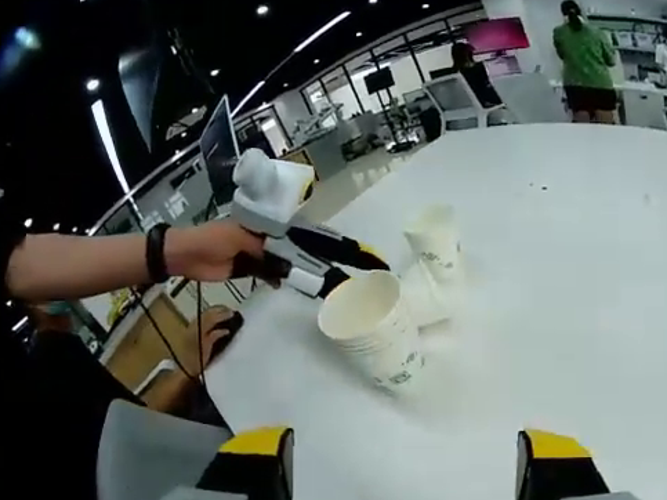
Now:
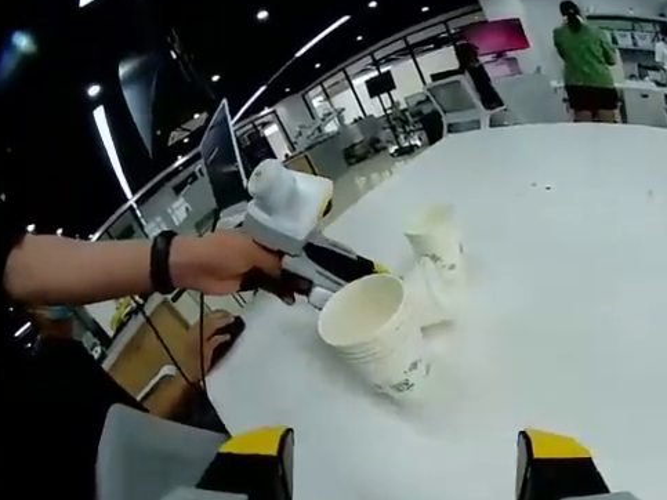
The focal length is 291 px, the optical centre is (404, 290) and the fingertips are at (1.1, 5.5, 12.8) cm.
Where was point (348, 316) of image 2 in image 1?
[348, 311]
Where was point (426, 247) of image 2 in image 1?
[423, 246]
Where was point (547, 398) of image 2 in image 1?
[542, 396]
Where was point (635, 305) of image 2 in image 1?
[629, 307]
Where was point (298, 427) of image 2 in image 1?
[298, 426]
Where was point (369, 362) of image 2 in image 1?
[367, 355]
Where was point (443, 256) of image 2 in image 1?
[441, 254]
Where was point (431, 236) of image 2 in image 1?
[429, 236]
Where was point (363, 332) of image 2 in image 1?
[363, 326]
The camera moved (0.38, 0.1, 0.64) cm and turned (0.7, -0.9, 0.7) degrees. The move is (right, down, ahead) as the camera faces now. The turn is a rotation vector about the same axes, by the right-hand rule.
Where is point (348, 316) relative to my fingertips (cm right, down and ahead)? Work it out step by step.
In image 1: (348, 311)
Lens distortion: small
With the camera's turn undone = (348, 311) rotated by (-0.7, 0.9, -0.7) degrees = (353, 315)
Parallax in x = 353 - 348 = 5 px, too small to triangulate
Depth: about 24.4 cm
Right of the camera = (x - centre x) * depth / focal length = (348 - 404) * 24.4 / 291 = -4.7 cm
Down from the camera = (y - centre y) * depth / focal length = (316 - 290) * 24.4 / 291 = 2.2 cm
Offset = (right, down, depth) - fingertips = (-4.7, 2.2, 24.4) - (1.1, 5.5, 12.8) = (-5.8, -3.3, 11.6) cm
Between the fingers? no
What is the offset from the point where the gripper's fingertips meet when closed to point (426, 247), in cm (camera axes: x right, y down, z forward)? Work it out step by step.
In image 1: (423, 246)
Lens distortion: small
With the camera's turn undone = (423, 246) rotated by (-0.7, 0.9, -0.7) degrees = (427, 249)
Parallax in y = 249 - 247 = 2 px, too small to triangulate
Depth: about 33.7 cm
Right of the camera = (x - centre x) * depth / focal length = (426 - 404) * 33.7 / 291 = 2.5 cm
Down from the camera = (y - centre y) * depth / focal length = (247 - 290) * 33.7 / 291 = -5.0 cm
Offset = (right, down, depth) - fingertips = (2.5, -5.0, 33.7) - (1.1, 5.5, 12.8) = (1.4, -10.5, 20.9) cm
Between the fingers? no
